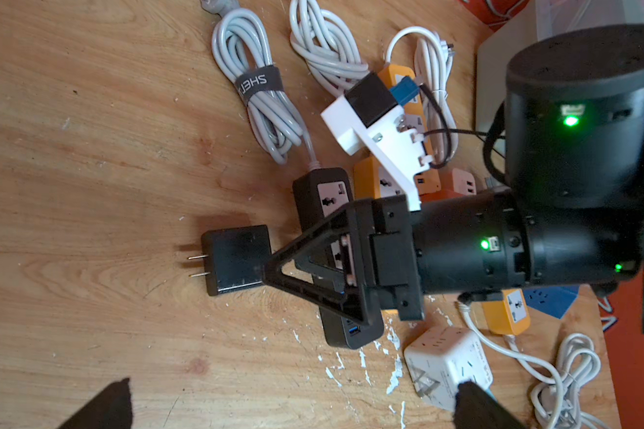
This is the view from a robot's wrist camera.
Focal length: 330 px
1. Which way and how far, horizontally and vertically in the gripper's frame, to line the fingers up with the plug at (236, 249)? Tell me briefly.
It's 4.1 centimeters left and 5.4 centimeters down.
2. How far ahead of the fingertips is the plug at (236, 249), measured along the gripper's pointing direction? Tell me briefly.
Close to 15.6 centimeters.
